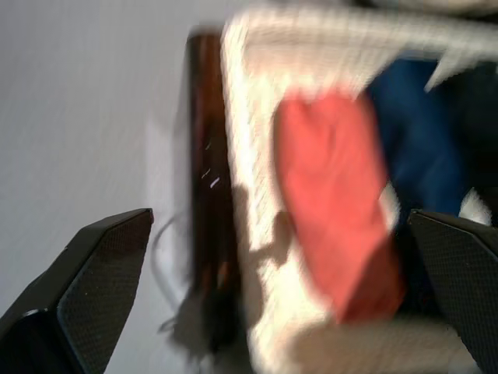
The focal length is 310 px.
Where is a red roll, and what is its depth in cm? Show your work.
Position in the image: (335, 202)
Endpoints: (319, 95), (354, 321)
Size in pixels = sqrt((354 - 319)**2 + (321 - 95)**2) = 229 px
Real size ~ 22.5 cm
Depth = focal length * real size / size in pixels = 310 * 22.5 / 229 = 30.5 cm
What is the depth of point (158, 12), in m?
0.389
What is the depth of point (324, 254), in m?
0.303
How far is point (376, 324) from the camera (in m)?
0.298
